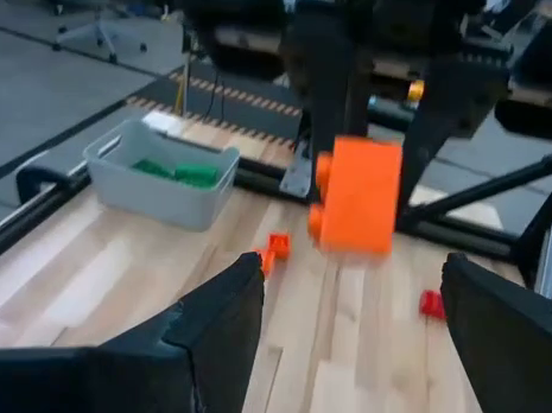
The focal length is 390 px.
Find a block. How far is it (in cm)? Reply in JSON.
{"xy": [359, 194], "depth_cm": 11.3}
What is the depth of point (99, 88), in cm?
260.7
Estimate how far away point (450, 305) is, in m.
0.10
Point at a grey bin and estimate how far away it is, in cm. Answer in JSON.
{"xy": [114, 180], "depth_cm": 53.7}
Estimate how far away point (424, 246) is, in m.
0.67
